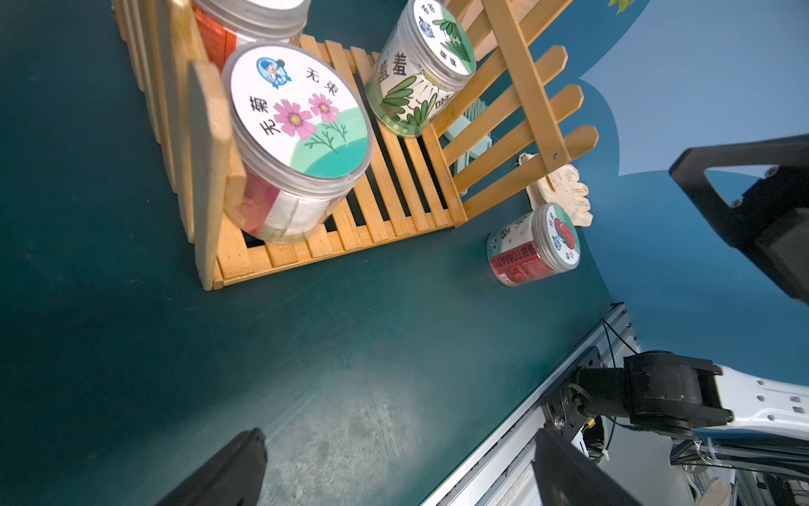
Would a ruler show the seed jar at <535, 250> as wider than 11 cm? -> no
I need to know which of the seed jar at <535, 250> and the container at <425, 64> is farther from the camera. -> the seed jar
